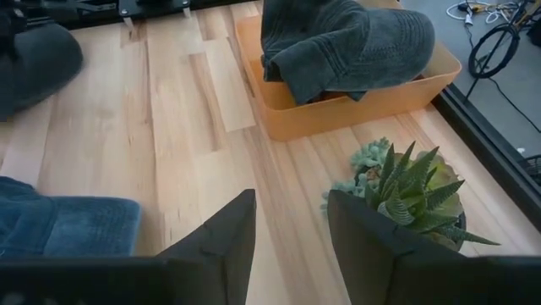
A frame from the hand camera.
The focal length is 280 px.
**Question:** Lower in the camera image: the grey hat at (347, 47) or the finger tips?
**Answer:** The finger tips.

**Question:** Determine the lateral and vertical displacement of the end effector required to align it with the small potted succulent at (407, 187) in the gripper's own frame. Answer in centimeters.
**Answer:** right: 8.6; down: 3.3

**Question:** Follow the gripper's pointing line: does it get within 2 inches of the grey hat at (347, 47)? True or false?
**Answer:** False.

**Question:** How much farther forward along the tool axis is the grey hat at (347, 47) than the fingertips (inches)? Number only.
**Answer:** 7.5

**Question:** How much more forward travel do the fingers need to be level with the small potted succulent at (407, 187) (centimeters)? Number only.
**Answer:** 7.5

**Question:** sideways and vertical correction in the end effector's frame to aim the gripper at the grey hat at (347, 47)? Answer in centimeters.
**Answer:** right: 6.6; up: 5.9

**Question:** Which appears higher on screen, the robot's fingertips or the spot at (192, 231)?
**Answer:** The robot's fingertips.

